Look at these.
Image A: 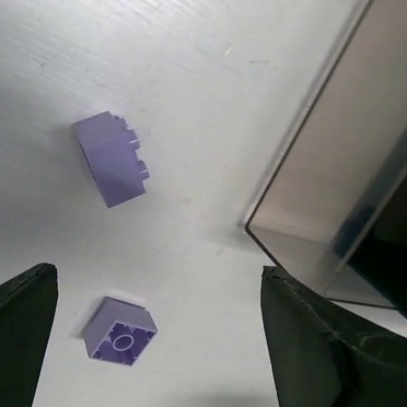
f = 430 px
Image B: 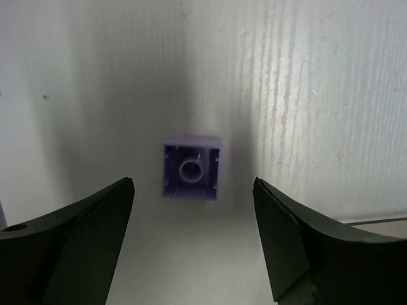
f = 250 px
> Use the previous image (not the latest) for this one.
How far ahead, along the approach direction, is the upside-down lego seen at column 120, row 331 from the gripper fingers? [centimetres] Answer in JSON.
{"value_cm": 3.2}
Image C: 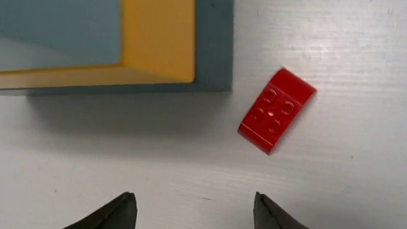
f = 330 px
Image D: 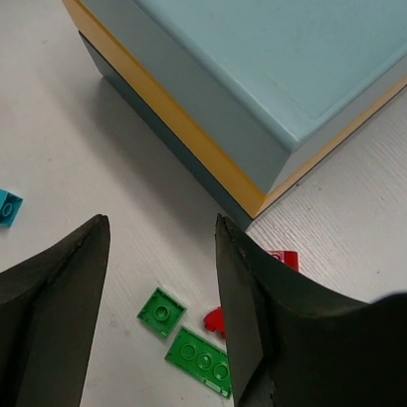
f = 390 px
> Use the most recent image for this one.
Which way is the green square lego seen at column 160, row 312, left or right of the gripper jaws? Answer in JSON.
{"value": "left"}
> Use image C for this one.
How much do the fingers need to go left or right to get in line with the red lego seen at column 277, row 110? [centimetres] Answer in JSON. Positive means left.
{"left_cm": -5.7}
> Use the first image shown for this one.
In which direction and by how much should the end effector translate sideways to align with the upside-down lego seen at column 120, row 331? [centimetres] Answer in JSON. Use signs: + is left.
{"left_cm": 2.6}
